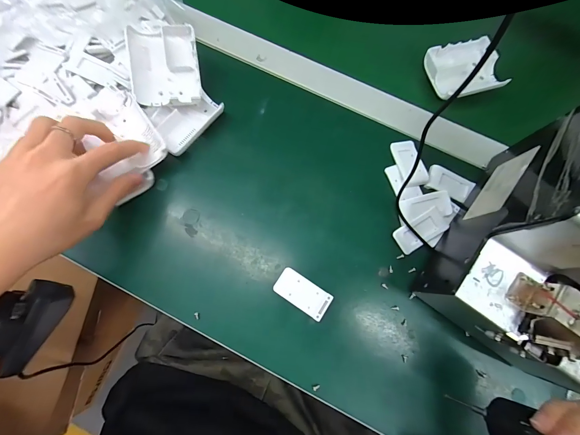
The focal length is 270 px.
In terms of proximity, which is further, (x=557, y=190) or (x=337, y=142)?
(x=337, y=142)

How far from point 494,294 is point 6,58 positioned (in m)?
0.535

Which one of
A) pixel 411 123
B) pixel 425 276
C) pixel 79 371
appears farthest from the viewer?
pixel 79 371

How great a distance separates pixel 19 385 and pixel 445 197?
0.500m

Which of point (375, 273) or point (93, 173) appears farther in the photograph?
point (375, 273)

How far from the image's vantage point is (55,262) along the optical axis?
0.288 metres

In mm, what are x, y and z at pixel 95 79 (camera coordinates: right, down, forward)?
(-220, -156, 306)

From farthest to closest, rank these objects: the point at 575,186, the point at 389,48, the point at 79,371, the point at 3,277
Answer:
the point at 389,48
the point at 79,371
the point at 3,277
the point at 575,186

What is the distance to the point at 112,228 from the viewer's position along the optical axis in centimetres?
29.4

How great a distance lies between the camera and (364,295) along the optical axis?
28.7 centimetres

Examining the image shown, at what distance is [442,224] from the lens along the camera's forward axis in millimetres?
283

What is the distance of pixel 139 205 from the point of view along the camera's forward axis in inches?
11.94

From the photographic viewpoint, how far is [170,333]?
370 millimetres

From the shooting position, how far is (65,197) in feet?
0.691

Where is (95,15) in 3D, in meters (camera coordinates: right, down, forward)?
(-0.229, -0.237, 0.319)

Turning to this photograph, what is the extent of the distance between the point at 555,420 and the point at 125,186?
14.76 inches

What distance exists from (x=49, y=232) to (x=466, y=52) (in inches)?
18.97

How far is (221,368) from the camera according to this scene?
0.366m

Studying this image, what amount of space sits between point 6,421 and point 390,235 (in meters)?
0.443

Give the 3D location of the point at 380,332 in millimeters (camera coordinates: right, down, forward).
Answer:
(92, 117, 276)

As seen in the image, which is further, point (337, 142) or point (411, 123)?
point (411, 123)

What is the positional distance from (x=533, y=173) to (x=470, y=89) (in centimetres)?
16.2

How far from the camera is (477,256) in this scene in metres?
0.207
